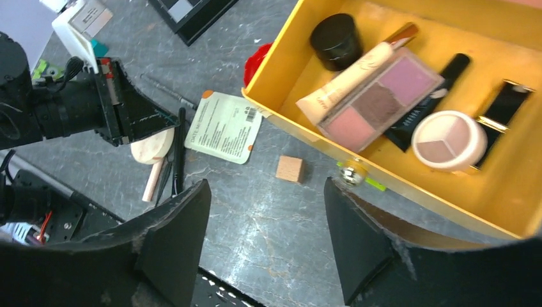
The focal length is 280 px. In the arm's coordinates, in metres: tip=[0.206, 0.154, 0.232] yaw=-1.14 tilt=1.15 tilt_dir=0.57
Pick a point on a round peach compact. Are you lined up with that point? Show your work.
Round peach compact: at (449, 137)
Where the gripper would land, going straight down: (321, 206)
Offset right in the image ≈ 0.119 m
Offset up in the image ≈ 0.046 m
Image right, in the arm's axes = (cos(yaw), sin(yaw)) = (cos(-1.14), sin(-1.14)) = (0.418, -0.909)
Image up, in the arm's axes = (-sin(yaw), cos(yaw)) = (0.909, 0.418)
Move = offset right × image right + offset up × image up = 0.119 × (0.418, -0.909) + 0.046 × (0.909, 0.418) = (0.092, -0.089) m
Target = tip + move = (0.206, 0.154) + (0.092, -0.089) = (0.298, 0.065) m
Length of the move = √(0.092² + (-0.089)²) = 0.128 m
Lined up (within 0.02 m)? 0.128 ≥ 0.02, so no
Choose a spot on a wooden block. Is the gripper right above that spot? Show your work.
Wooden block: at (290, 164)
Where the gripper would land, going straight down: (321, 206)
Offset right in the image ≈ -0.033 m
Offset up in the image ≈ 0.052 m
Image right, in the arm's axes = (cos(yaw), sin(yaw)) = (cos(-1.14), sin(-1.14)) = (0.418, -0.909)
Image up, in the arm's axes = (-sin(yaw), cos(yaw)) = (0.909, 0.418)
Move = offset right × image right + offset up × image up = -0.033 × (0.418, -0.909) + 0.052 × (0.909, 0.418) = (0.033, 0.052) m
Target = tip + move = (0.206, 0.154) + (0.033, 0.052) = (0.239, 0.206) m
Length of the move = √(0.033² + 0.052²) = 0.062 m
Lined up (within 0.02 m)? 0.062 ≥ 0.02, so no
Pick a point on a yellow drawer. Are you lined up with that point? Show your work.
Yellow drawer: at (486, 29)
Where the gripper would land, going straight down: (321, 206)
Offset right in the image ≈ 0.164 m
Offset up in the image ≈ 0.145 m
Image right, in the arm's axes = (cos(yaw), sin(yaw)) = (cos(-1.14), sin(-1.14)) = (0.418, -0.909)
Image up, in the arm's axes = (-sin(yaw), cos(yaw)) = (0.909, 0.418)
Move = offset right × image right + offset up × image up = 0.164 × (0.418, -0.909) + 0.145 × (0.909, 0.418) = (0.200, -0.088) m
Target = tip + move = (0.206, 0.154) + (0.200, -0.088) = (0.406, 0.066) m
Length of the move = √(0.200² + (-0.088)²) = 0.219 m
Lined up (within 0.02 m)? 0.219 ≥ 0.02, so no
